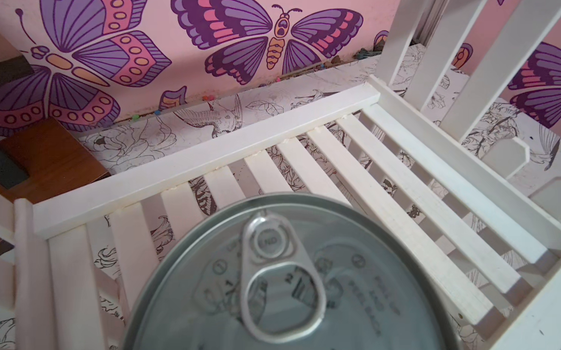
Question: Depth reading at the spot at column 132, row 13? [cm]
Answer: 33.8

Question: Give an estimate of the distance between the spot at column 132, row 13 and the spot at column 97, row 59. [cm]
Answer: 7.5

Question: The spot at column 33, row 57 is it farther from camera than the spot at column 532, row 208?
Answer: yes

Question: So how much further back is the spot at column 181, row 177 than the spot at column 508, row 333, then? [cm]
Answer: 5.9

Question: So which is further, the spot at column 97, row 59 or the spot at column 542, row 310?
Answer: spot at column 97, row 59

